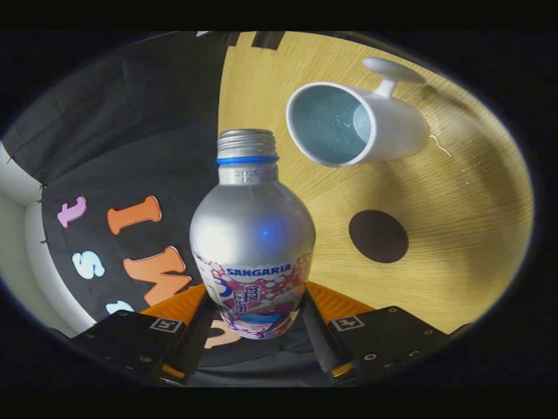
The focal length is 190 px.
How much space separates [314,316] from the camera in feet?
0.277

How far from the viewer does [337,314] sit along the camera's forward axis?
0.080 meters

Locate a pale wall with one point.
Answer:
(8, 226)

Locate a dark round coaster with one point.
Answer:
[378, 236]

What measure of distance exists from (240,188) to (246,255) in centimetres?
3.2

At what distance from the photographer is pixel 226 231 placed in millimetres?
71

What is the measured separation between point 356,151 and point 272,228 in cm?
9.8

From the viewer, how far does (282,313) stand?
9.6cm

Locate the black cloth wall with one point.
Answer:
(136, 151)

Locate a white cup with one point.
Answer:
(360, 125)

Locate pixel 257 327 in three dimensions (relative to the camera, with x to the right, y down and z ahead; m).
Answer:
(-0.010, 0.086, 0.096)

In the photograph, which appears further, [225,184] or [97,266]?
[97,266]

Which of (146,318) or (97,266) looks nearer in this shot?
(146,318)

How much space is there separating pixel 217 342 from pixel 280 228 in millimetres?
761

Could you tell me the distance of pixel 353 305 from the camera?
0.088 m

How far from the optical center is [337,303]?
93 mm

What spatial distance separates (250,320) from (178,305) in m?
0.044

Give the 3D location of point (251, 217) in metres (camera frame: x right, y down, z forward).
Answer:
(-0.011, 0.004, 0.073)

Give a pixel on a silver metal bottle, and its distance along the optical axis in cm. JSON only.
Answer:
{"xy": [252, 233], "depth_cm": 7.1}

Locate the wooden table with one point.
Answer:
[455,233]

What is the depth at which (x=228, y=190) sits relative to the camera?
0.079 m

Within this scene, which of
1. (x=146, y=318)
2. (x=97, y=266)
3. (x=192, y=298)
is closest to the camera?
(x=146, y=318)

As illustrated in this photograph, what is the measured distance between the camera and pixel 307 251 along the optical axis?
8.5 centimetres
